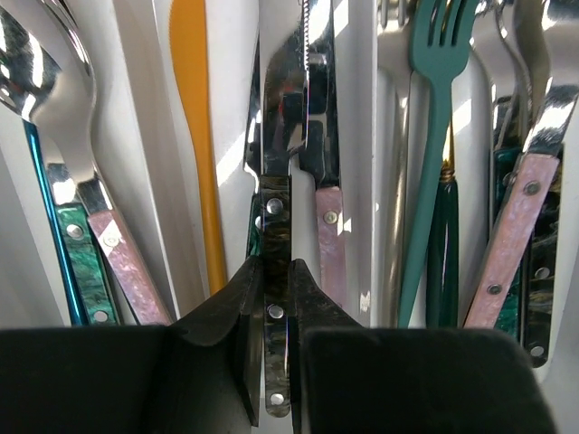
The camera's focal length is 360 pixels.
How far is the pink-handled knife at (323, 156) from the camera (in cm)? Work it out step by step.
True size ≈ 1.6 cm
Endpoints: (299, 158), (338, 156)
Size in pixels = √((338 - 299)² + (158 - 156)²) = 39 px
Depth = focal length × true size / size in pixels = 360 × 1.6 / 39 = 14.8 cm
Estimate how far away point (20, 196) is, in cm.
15.9
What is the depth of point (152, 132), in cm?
13.1
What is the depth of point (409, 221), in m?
0.153
